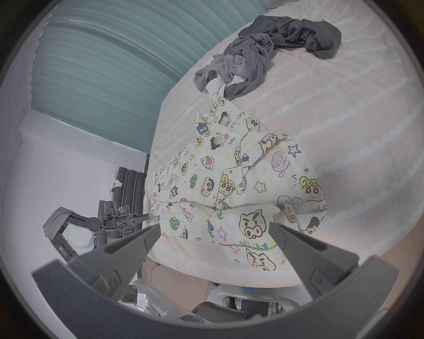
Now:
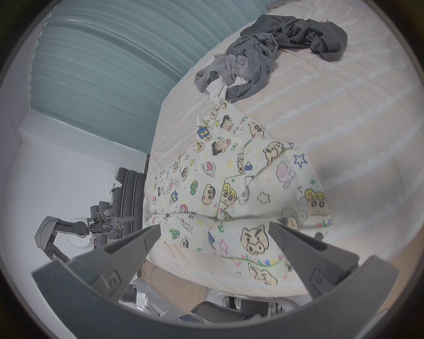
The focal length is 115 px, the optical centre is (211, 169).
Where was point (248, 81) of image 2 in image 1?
[245, 79]
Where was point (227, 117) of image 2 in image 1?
[225, 113]
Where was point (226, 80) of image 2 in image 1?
[224, 78]
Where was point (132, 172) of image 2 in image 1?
[132, 171]
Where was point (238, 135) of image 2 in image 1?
[236, 130]
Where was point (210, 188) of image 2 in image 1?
[209, 180]
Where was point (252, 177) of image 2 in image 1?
[249, 168]
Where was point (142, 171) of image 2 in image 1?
[142, 171]
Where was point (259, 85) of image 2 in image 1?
[256, 83]
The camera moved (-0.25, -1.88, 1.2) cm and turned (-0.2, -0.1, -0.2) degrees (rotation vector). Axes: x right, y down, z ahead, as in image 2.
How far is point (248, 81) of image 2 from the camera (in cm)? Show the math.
Match in image 1: (245, 79)
Lens distortion: too large to triangulate
Depth by eye ≈ 27.9 cm
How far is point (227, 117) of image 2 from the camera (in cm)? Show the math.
Match in image 1: (225, 113)
Lens distortion: small
With the camera's turn undone = (225, 113) rotated by (0.2, 0.1, 0.2) degrees = (225, 113)
Shift in y = 113 − 117 = -4 px, too small to triangulate
Depth by eye ≈ 30.1 cm
